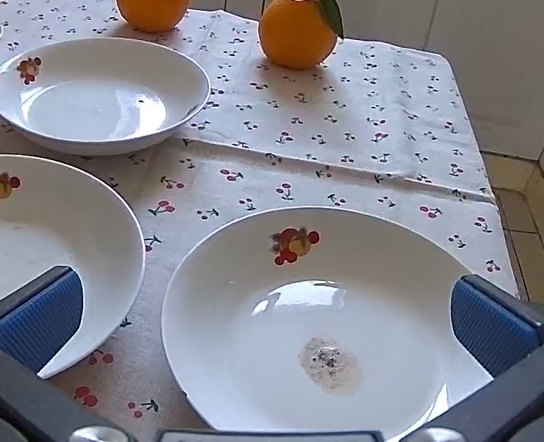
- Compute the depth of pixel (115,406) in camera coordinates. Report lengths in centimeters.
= 26.2
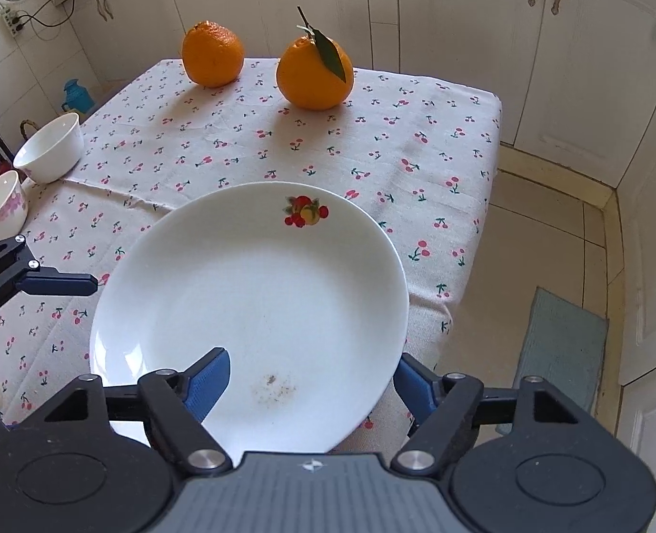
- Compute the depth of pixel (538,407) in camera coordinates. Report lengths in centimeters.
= 7.6
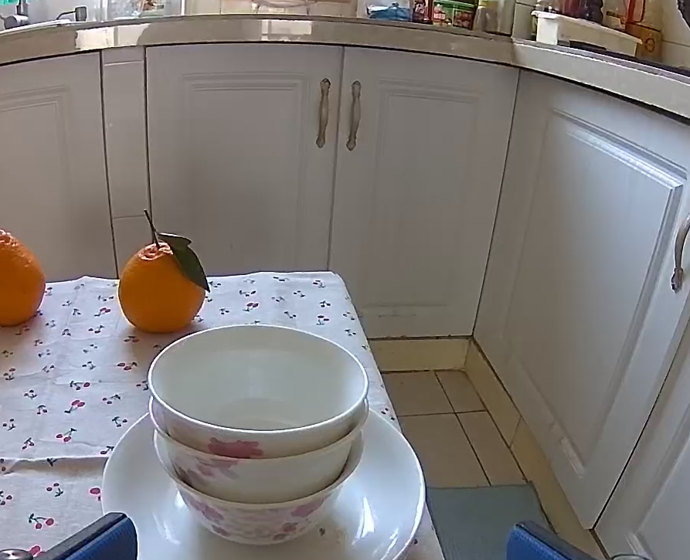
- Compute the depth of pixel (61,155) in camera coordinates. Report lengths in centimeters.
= 105.7
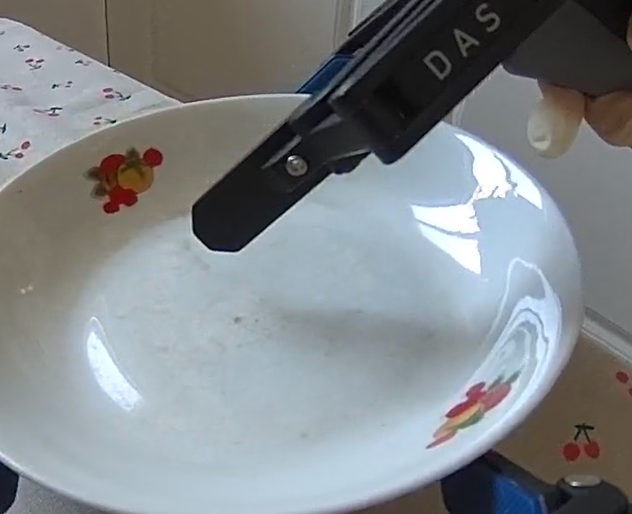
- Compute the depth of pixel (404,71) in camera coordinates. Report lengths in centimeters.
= 13.4
